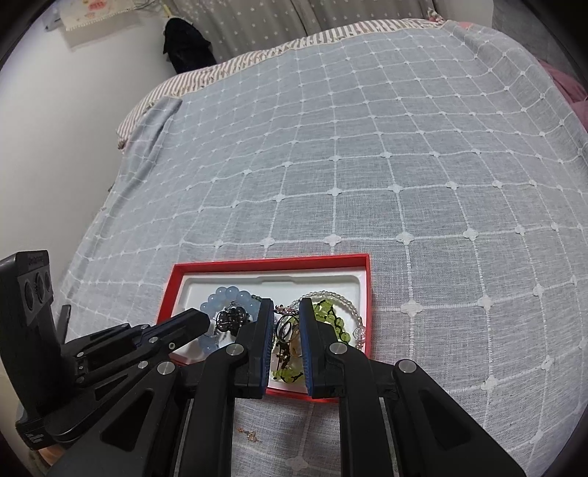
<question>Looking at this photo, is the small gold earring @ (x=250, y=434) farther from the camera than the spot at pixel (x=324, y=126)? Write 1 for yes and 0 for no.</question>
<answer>0</answer>
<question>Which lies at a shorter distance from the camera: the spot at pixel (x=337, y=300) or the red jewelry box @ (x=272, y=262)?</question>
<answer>The spot at pixel (x=337, y=300)</answer>
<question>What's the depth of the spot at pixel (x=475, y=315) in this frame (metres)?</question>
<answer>About 0.131 metres</answer>
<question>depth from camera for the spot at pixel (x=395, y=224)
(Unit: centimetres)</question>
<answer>About 20.9 centimetres</answer>
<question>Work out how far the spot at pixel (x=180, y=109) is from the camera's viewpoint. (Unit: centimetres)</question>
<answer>About 69.5 centimetres</answer>
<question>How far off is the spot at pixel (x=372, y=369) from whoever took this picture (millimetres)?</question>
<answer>About 66 millimetres</answer>
